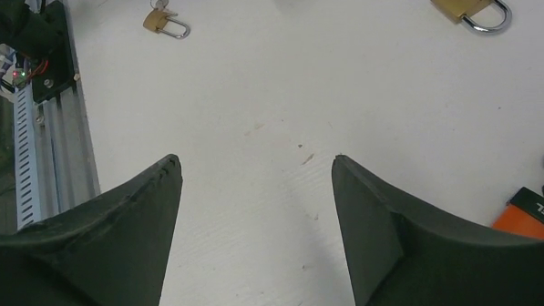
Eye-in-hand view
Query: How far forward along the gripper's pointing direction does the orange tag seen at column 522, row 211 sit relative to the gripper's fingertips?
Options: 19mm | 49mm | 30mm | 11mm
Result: 30mm
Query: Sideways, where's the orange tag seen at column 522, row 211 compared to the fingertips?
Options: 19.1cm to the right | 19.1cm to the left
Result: 19.1cm to the right
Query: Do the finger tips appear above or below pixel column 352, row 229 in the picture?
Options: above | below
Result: above
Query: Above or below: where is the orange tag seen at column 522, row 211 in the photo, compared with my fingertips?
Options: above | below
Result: below
